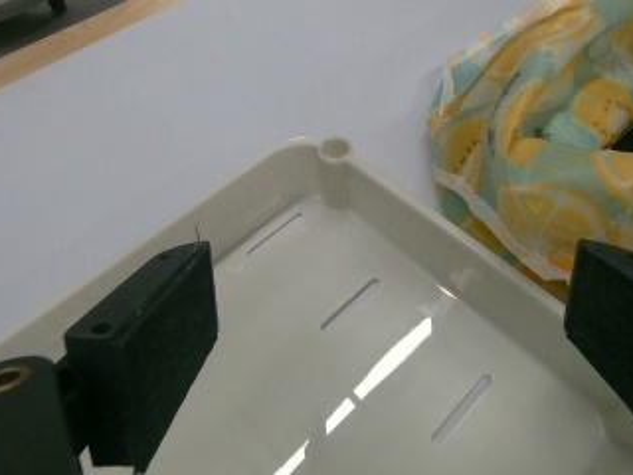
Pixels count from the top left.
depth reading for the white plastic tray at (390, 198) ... 186 mm
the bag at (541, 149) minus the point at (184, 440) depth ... -39 mm
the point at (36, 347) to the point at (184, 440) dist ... 69 mm
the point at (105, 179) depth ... 257 mm
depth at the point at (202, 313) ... 91 mm
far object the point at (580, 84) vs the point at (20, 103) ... The point at (20, 103)
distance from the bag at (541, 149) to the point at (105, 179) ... 231 mm
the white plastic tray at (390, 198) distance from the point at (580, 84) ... 95 mm
